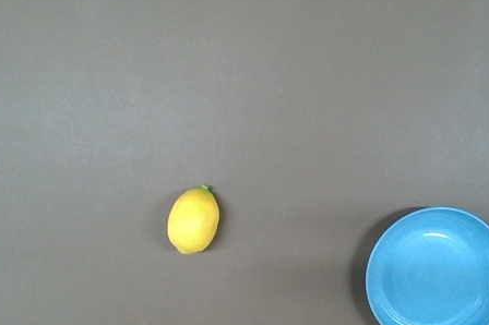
From the lemon at (193, 220), how far is the blue plate at (438, 269)? Tell me briefly.
distance from the lemon at (193, 220) to the blue plate at (438, 269) is roughly 346 millimeters

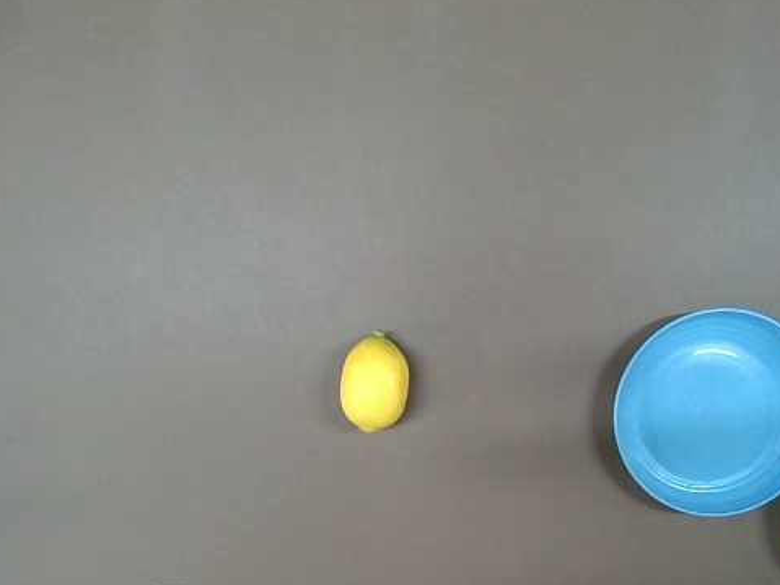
From the blue plate at (720, 413), how far is the lemon at (375, 373)? Tell me briefly.
distance from the blue plate at (720, 413) to the lemon at (375, 373) is roughly 335 millimeters

